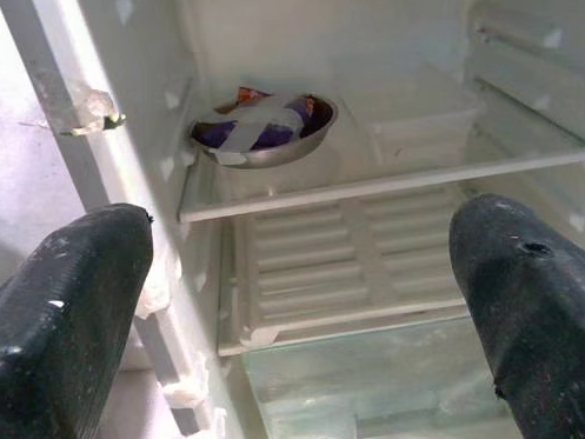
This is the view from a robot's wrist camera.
Please report the distance between the lens and the metal bowl near (263,128). Report lengths in m.
Answer:
0.478 m.
Which object lies further away from the lens, the point at (367,434) or the point at (191,259)?
Answer:
The point at (367,434).
Is the point at (85,40) less than 0.13 m away from where the picture was taken?
Answer:
No.
The point at (213,406) vs the point at (377,390): is the first one nearer the camera?
Answer:
Yes.
What's the camera depth reading for the point at (328,179) (m)?
Answer:
0.454 m.
what is distance between the point at (18,336) and the metal bowl near (263,128)
Report lengths in m.
Answer:
0.435 m.
If you stretched a string from the point at (367,434) straight to the point at (213,406), how long would it be (m)?
Answer:
0.280 m.
What distance is the point at (18,336) from the camera at (m)?
Answer:
0.057 m.
